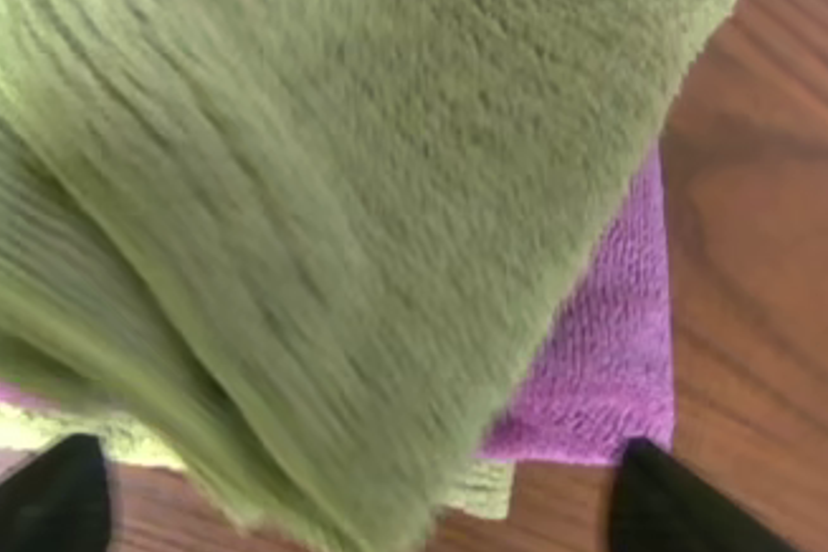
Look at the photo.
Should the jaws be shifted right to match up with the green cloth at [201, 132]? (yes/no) No
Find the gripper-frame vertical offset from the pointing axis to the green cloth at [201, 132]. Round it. The gripper should go 3 cm up.
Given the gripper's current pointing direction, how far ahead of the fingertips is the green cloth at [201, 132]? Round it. About 4 cm along the axis.
